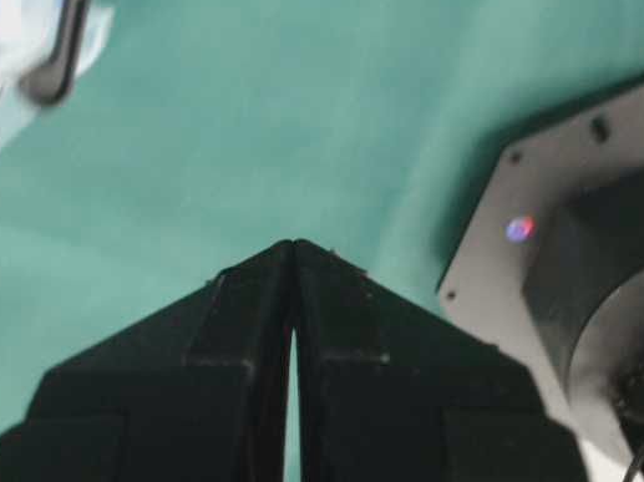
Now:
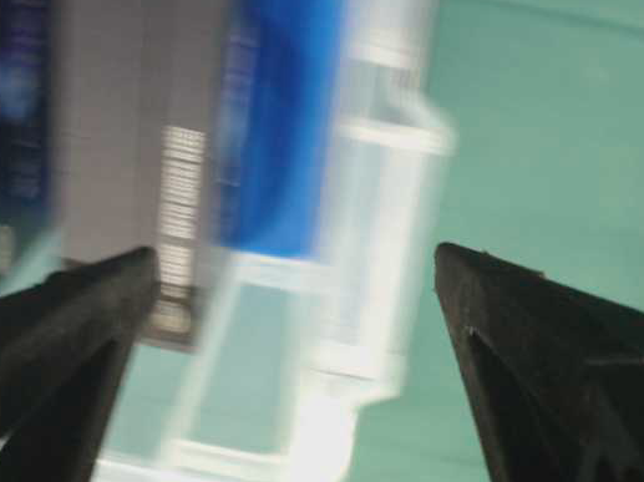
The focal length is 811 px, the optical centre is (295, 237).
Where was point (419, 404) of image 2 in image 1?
[182, 224]
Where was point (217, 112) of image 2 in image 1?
out of view
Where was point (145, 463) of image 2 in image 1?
out of view
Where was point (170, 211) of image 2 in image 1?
out of view
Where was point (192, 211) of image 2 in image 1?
out of view
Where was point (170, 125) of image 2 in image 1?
out of view
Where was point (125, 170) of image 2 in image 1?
out of view
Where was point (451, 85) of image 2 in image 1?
out of view
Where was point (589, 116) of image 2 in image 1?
out of view
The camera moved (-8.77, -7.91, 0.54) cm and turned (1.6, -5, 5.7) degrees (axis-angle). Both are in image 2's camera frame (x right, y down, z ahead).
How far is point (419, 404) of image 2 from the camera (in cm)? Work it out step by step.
In image 1: (182, 224)
Lens distortion: small
With the camera's turn undone = (182, 224) rotated by (-1.6, 5, -5.7) degrees = (254, 254)
Disparity in x = 254 - 419 = -165 px
Pixels from centre = 254 - 295 = -41 px
Depth = (focal length × move right - pixels from centre × move ahead) / disparity = (811 × (-8.77) - (-41) × 0.54) / (-165) = (-7112.47 - (-22.14)) / (-165) = -7090.33 / (-165) = 43.0 cm
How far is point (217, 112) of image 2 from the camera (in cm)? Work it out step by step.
In image 1: out of view, so can't triangulate
Depth ≈ 25.3 cm
